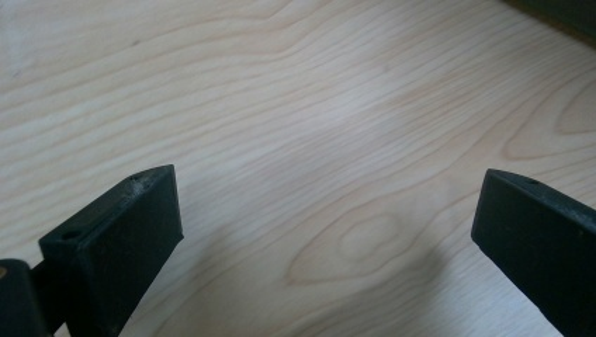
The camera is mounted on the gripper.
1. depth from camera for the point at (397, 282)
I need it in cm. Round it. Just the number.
10
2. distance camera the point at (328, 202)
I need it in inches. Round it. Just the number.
5
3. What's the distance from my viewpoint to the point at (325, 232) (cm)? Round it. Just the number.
11
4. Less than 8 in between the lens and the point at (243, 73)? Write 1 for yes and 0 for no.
1
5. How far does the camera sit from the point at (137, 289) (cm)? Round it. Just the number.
7
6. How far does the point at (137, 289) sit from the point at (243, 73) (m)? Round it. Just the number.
0.10
